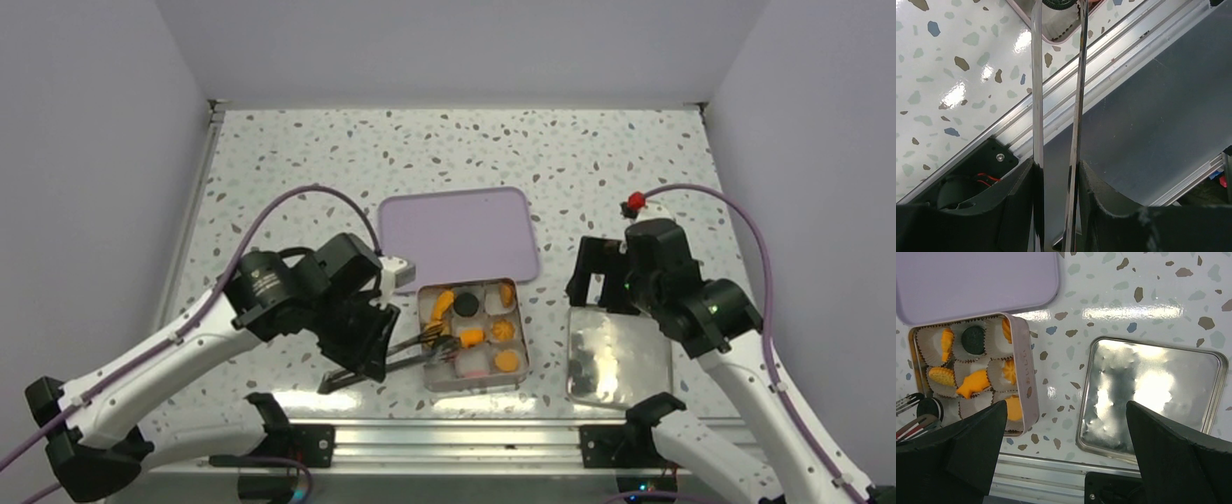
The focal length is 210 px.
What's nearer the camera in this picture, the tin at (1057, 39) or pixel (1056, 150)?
the tin at (1057, 39)
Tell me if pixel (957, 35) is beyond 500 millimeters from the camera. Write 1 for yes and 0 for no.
0
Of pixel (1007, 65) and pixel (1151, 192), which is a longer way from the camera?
pixel (1151, 192)
